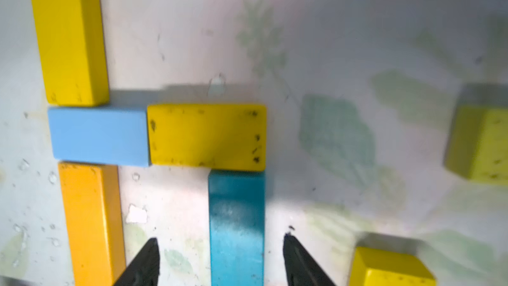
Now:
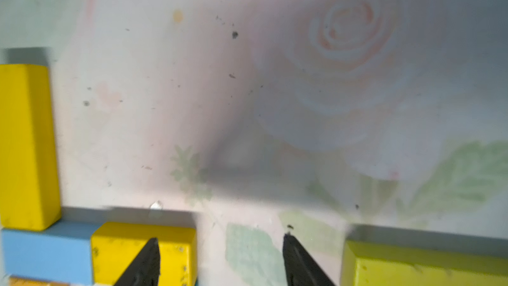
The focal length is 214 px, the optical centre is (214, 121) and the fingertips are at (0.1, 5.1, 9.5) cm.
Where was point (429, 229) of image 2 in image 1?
out of view
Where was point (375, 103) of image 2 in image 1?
out of view
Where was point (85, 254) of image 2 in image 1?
[140, 129]
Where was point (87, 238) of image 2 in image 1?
[143, 109]
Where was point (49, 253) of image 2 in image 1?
[101, 130]
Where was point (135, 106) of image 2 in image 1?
out of view
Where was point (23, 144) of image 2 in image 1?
[69, 0]
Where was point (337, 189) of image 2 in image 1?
[454, 40]
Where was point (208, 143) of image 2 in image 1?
out of view
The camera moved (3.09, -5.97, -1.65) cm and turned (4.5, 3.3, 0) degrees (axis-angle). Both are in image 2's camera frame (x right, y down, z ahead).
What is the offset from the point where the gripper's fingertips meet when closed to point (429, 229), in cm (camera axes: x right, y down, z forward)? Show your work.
Same point in image 1: out of view, so can't triangulate
Depth by eye ~ 11.3 cm
Right of the camera ~ 11.4 cm
Down from the camera ~ 5.3 cm
Offset = (right, down, depth) - fingertips = (11.4, 5.3, 11.3) - (0.1, 5.1, 9.5) = (11.3, 0.2, 1.8) cm
Between the fingers? no
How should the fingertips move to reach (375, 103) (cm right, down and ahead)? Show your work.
Same point in image 1: out of view, so can't triangulate
Depth by eye ~ 10.9 cm
Right of the camera = (x - centre x) * depth / focal length = (375 - 214) * 10.9 / 214 = 8.2 cm
Down from the camera = (y - centre y) * depth / focal length = (103 - 121) * 10.9 / 214 = -0.9 cm
Offset = (right, down, depth) - fingertips = (8.2, -0.9, 10.9) - (0.1, 5.1, 9.5) = (8.1, -6.0, 1.4) cm
Between the fingers? no
